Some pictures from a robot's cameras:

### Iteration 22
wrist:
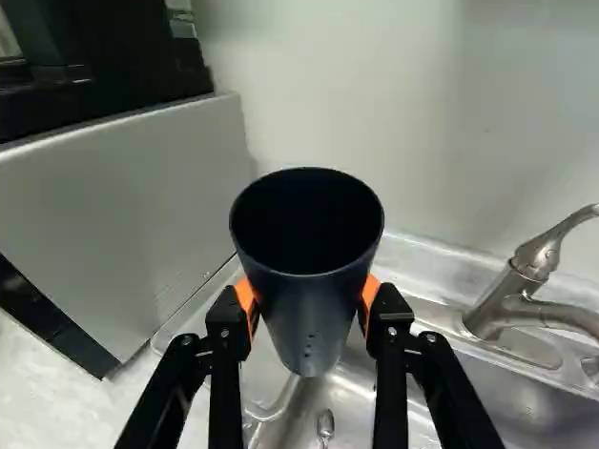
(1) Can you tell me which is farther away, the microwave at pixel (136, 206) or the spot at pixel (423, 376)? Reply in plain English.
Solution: The microwave at pixel (136, 206) sits farther back.
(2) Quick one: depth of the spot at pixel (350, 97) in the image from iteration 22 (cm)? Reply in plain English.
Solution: Maybe 37.9 centimetres.
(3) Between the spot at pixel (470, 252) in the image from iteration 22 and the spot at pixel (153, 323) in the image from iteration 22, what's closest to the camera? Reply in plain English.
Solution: That's the spot at pixel (153, 323) in the image from iteration 22.

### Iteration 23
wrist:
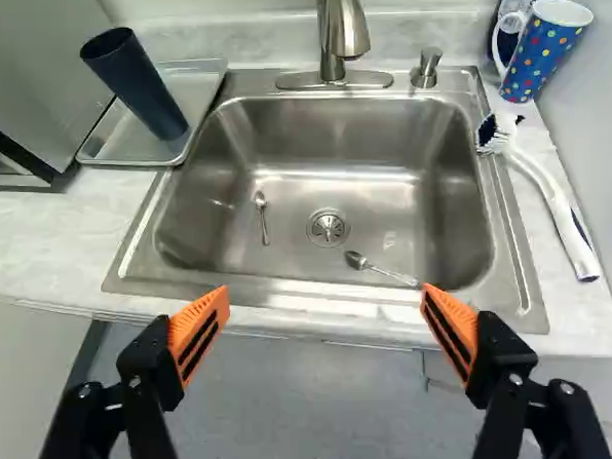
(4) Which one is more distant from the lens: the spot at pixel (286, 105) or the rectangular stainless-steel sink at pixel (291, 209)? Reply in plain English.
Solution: I'd go with the rectangular stainless-steel sink at pixel (291, 209).
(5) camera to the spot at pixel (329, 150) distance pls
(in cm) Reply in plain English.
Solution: About 64.7 centimetres from the camera.
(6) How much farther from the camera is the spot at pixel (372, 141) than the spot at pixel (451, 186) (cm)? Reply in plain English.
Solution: That's about 11.6 centimetres.
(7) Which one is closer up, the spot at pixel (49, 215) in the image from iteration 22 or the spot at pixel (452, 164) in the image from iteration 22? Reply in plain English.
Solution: Pretty sure it's the spot at pixel (49, 215) in the image from iteration 22.
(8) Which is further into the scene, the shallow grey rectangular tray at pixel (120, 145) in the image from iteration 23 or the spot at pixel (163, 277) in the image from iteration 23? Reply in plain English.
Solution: It's the shallow grey rectangular tray at pixel (120, 145) in the image from iteration 23.
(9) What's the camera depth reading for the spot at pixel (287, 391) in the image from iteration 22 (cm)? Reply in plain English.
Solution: About 29.8 centimetres.
